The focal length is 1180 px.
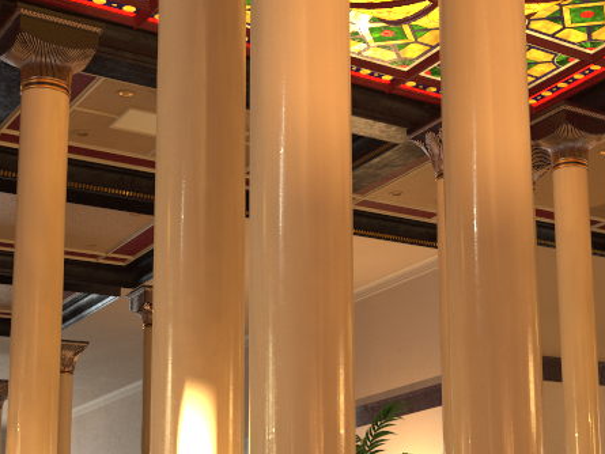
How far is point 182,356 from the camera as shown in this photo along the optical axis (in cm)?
464

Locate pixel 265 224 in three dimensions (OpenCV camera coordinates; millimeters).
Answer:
(-112, -3, 4076)

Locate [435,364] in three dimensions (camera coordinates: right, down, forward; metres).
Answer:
(2.01, 2.06, 17.70)

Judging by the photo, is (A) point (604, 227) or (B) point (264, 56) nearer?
(B) point (264, 56)

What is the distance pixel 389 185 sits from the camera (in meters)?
14.6

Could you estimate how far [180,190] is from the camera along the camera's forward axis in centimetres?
485

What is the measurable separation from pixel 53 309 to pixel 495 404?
5816mm

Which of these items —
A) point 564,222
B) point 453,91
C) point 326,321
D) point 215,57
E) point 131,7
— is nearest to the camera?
point 326,321

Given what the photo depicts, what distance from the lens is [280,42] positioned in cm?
424

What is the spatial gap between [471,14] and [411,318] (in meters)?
14.0

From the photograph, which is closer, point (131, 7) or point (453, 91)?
point (453, 91)

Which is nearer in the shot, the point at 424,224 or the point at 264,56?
the point at 264,56

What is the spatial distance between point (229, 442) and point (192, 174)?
1.06 metres

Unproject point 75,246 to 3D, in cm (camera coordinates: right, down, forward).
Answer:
(-300, 31, 1721)

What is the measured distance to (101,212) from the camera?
621 inches

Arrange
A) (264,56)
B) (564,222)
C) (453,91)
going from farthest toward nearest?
(564,222), (453,91), (264,56)

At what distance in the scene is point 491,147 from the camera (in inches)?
179

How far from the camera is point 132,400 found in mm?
28160

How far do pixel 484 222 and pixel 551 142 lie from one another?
737 centimetres

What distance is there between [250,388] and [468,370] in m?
0.84

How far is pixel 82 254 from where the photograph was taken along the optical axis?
17.6 m

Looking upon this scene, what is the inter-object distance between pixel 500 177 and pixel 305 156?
841 mm

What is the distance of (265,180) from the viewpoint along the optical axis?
4.12m
